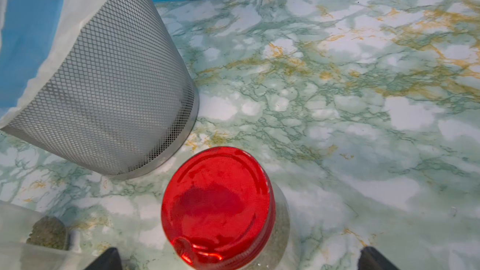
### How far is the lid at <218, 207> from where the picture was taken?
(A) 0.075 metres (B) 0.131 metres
B

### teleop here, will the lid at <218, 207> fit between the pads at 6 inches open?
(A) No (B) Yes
B

